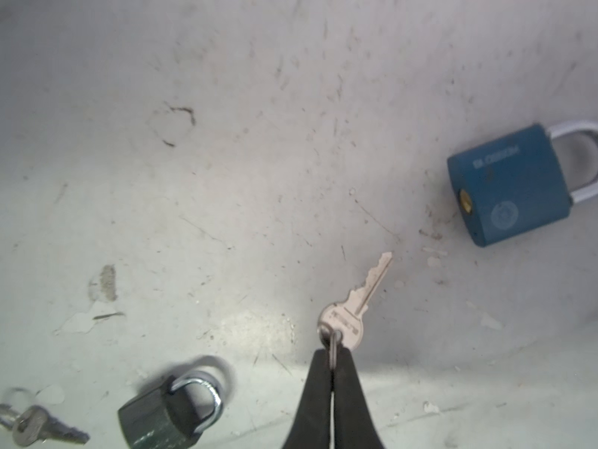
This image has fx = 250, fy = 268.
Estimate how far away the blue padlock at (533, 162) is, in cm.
9.3
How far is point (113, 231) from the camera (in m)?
0.13
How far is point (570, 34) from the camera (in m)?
0.11
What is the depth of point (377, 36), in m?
0.11
